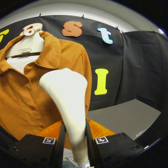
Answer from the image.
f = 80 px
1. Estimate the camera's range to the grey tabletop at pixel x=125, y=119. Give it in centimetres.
33.5 centimetres.
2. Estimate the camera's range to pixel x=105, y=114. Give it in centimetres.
39.0 centimetres.
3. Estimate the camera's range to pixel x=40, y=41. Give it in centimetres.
18.7 centimetres.
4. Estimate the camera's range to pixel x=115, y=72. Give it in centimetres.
89.9 centimetres.
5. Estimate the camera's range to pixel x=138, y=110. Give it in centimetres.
40.4 centimetres.
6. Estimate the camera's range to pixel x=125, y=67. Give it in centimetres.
91.7 centimetres.
